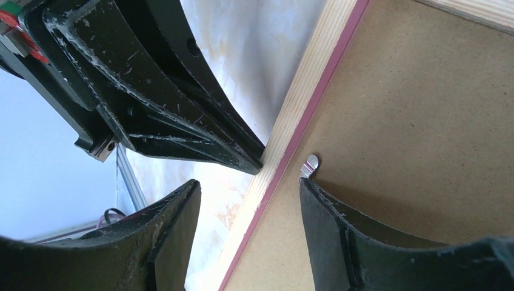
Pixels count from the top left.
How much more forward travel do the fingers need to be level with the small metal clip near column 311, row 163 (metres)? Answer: 0.006
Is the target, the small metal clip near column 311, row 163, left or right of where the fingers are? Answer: right
